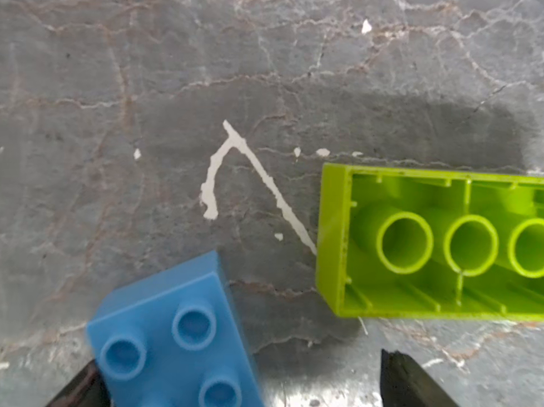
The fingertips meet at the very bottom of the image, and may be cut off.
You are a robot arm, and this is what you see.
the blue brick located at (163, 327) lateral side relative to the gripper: Left.
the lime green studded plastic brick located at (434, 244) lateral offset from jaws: Right 4 cm.
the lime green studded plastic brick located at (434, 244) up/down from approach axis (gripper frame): Up 3 cm.
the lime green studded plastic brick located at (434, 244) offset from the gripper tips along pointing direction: 1 cm.
